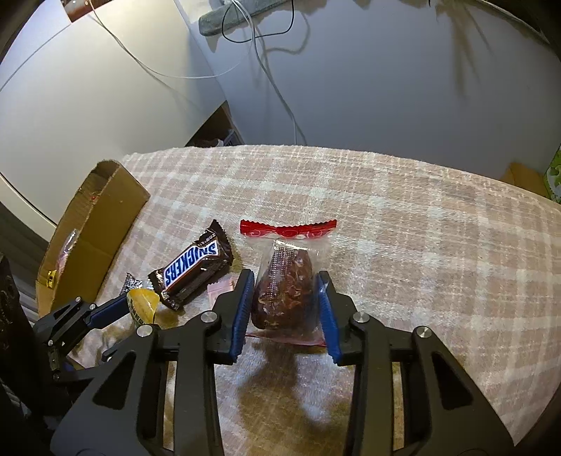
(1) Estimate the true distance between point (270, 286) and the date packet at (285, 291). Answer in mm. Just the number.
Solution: 8
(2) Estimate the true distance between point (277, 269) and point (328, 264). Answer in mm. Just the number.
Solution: 48
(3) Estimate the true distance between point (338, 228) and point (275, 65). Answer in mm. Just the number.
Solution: 546
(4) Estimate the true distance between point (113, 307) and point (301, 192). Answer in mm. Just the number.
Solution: 192
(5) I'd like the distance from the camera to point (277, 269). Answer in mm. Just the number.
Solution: 107
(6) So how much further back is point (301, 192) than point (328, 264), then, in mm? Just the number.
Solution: 38
